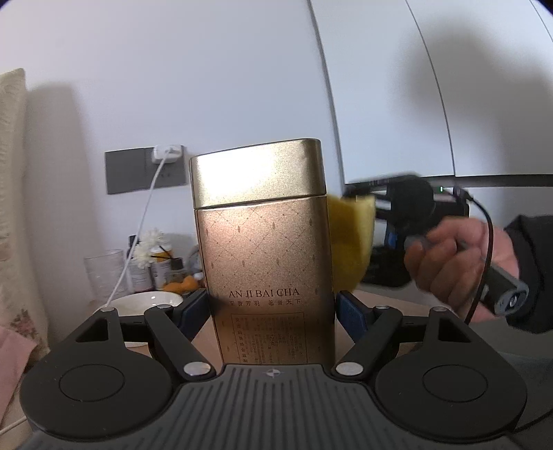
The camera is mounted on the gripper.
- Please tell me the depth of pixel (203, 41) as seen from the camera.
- 74.7 cm
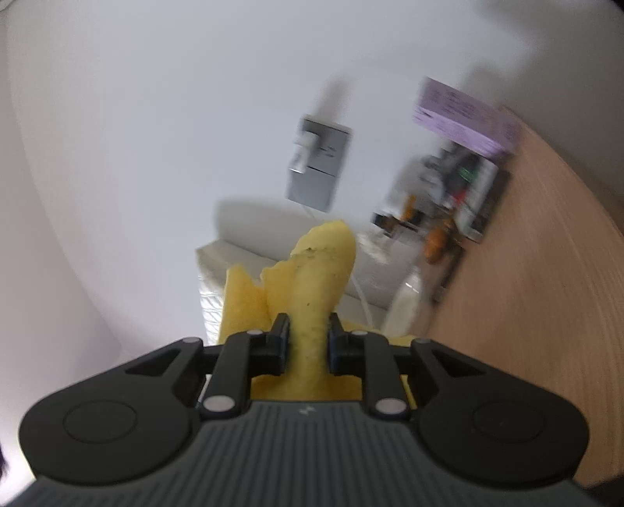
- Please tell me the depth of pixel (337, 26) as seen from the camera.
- 33.2 cm
